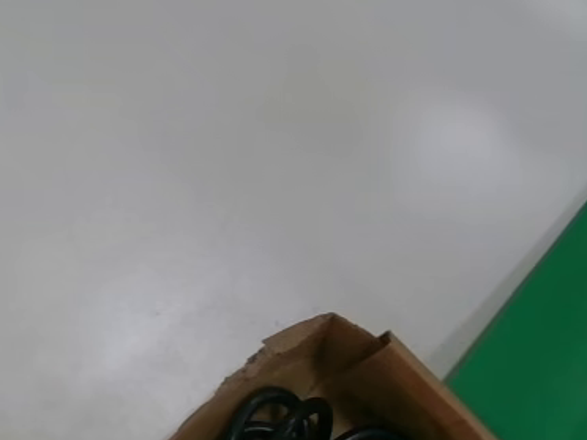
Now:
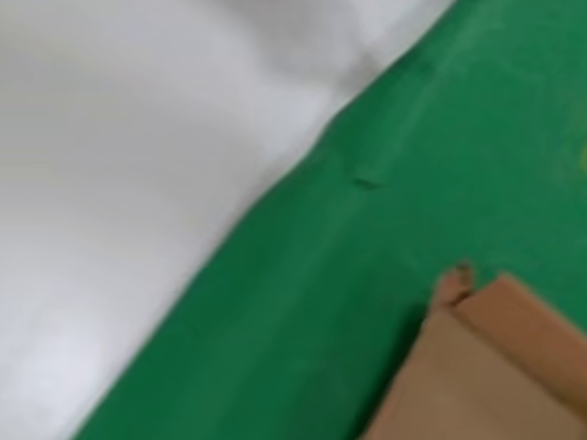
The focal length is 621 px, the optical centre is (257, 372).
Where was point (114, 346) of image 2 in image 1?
[516, 253]
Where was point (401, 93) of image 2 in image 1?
out of view
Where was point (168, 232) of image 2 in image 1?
[564, 150]
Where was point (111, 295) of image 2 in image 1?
[513, 202]
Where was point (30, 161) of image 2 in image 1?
[444, 56]
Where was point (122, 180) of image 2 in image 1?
[524, 91]
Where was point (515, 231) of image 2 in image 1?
out of view
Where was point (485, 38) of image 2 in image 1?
out of view
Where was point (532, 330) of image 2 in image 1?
out of view
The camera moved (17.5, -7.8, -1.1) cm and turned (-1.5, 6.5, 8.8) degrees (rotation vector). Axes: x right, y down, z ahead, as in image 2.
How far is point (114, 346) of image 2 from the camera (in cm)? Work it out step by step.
Same point in image 1: (516, 253)
Lens distortion: small
Corrected for the turn = (516, 253) rotated by (1.5, -6.5, -8.8) degrees = (417, 209)
Disparity in x = 417 - 114 = 303 px
Pixels from centre = 417 - 257 = 160 px
Depth = (focal length * move right - pixels from centre * move ahead) / disparity = (621 * 17.5 - 160 * (-1.1)) / 303 = (10867.5 - (-176)) / 303 = 11043.5 / 303 = 36.4 cm
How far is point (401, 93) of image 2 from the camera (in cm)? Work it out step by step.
Same point in image 1: out of view, so can't triangulate
Estimated depth ≈ 44.2 cm
